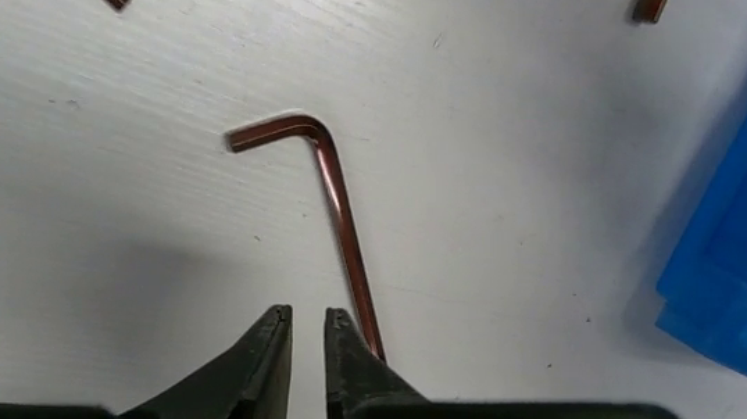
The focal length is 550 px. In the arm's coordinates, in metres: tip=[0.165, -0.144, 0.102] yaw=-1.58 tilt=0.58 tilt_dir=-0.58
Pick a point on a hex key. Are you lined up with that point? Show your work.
Hex key: at (335, 204)
Going straight down, the gripper lands at: (243, 217)
Gap right in the image ≈ 0.038 m
Gap up in the image ≈ 0.003 m
Image right, in the arm's axes = (cos(yaw), sin(yaw)) = (cos(-1.58), sin(-1.58)) = (-0.009, -1.000)
Image up, in the arm's axes = (-sin(yaw), cos(yaw)) = (1.000, -0.009)
Move = gap right * image right + gap up * image up = 0.038 * (-0.009, -1.000) + 0.003 * (1.000, -0.009) = (0.003, -0.038) m
New position = tip + move = (0.165, -0.144) + (0.003, -0.038) = (0.168, -0.182) m
Distance to move = sqrt(0.003^2 + (-0.038)^2) = 0.038 m
Lined up (within 0.02 m)? 0.038 >= 0.02, so no
